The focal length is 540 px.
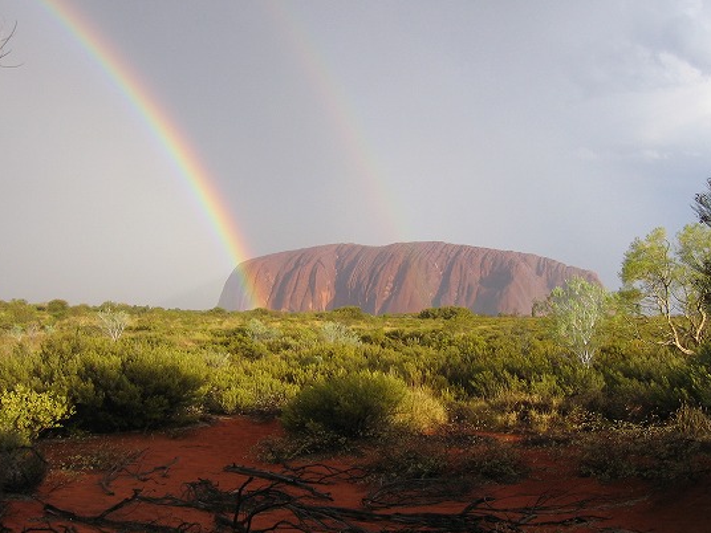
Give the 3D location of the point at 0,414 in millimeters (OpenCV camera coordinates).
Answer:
(-4781, 2000, 7522)

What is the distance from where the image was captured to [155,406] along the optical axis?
29.4 feet

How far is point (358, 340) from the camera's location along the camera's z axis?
2125 cm

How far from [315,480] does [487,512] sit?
7.25ft

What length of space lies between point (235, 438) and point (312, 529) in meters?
4.56

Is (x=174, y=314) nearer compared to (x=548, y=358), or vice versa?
(x=548, y=358)

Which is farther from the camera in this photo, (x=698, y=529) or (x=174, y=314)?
(x=174, y=314)

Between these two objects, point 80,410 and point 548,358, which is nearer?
point 80,410

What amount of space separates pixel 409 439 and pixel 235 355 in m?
10.2

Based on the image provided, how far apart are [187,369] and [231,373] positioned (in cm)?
241

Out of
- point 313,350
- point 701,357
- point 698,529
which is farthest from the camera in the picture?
point 313,350

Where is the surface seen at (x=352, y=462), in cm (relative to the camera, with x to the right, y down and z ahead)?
(-4, 252, 699)

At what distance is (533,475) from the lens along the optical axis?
5.87 meters

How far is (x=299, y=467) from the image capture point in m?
6.57

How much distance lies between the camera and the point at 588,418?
313 inches

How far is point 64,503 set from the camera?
16.9 feet

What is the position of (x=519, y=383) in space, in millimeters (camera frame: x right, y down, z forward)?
(3045, 2184, 9931)

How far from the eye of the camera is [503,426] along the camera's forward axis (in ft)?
27.4

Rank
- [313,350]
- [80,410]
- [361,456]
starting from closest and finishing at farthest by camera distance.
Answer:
1. [361,456]
2. [80,410]
3. [313,350]

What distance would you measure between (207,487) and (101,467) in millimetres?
2042

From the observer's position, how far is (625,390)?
27.8 ft

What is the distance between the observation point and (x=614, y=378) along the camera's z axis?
9.77 m

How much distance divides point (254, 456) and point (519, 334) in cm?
1544
